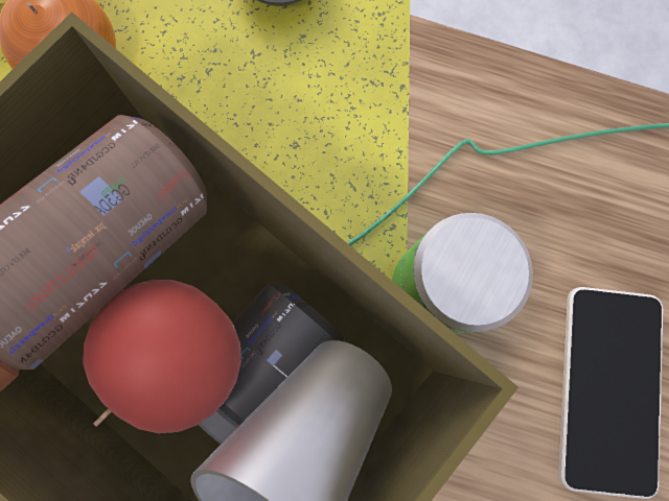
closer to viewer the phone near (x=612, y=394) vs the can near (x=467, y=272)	The can
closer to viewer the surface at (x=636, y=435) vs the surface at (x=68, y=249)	The surface at (x=68, y=249)
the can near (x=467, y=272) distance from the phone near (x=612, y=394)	19 centimetres
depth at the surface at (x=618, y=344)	45 centimetres
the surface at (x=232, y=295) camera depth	45 centimetres
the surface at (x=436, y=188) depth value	47 centimetres
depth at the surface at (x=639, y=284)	47 centimetres
